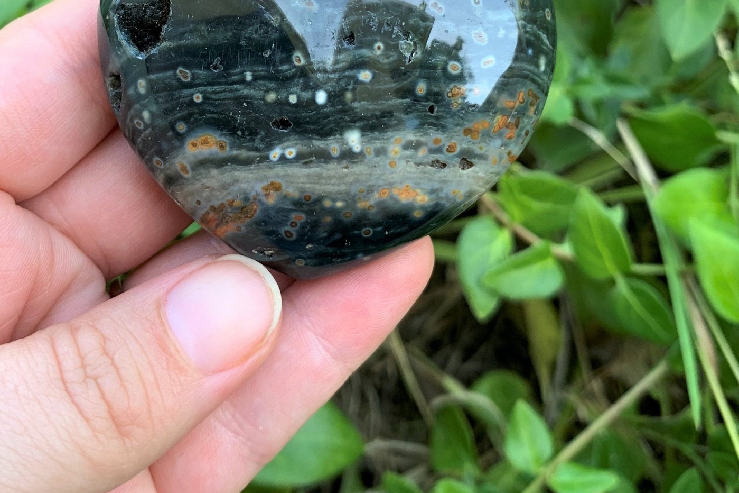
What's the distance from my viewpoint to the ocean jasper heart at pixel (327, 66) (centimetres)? It's 18.1cm away.
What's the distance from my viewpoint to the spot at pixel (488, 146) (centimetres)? It's 18.5cm away.
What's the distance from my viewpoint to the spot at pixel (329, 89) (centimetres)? It's 18.0cm away.
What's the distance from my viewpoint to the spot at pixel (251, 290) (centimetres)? It's 18.2cm away.
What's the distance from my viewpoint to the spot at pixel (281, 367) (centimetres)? It's 20.8cm away.
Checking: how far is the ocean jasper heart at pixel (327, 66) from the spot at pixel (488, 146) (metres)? 0.025m or so.
